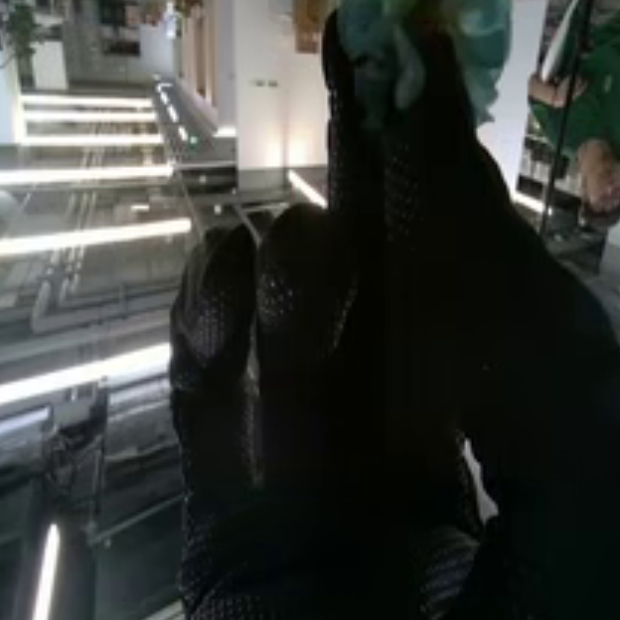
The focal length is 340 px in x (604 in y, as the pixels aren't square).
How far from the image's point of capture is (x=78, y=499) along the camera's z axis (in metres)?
2.851

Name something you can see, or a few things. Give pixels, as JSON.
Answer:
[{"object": "teal flower", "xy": [487, 40]}]

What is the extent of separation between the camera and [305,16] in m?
5.489

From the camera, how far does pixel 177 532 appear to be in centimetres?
278.5

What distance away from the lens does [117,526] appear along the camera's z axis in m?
2.759

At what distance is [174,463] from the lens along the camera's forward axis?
314.4 cm

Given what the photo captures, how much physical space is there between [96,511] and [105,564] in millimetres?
347

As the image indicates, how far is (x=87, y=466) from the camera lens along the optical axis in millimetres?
3035

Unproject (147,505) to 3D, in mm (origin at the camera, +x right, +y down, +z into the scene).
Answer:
(-1378, 933, 2882)

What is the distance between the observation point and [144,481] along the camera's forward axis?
118.70 inches

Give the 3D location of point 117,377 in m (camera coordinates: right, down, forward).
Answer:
(-2.040, 0.401, 3.610)

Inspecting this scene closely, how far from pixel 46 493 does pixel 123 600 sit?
1003 millimetres

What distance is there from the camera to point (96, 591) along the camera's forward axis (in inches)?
96.86
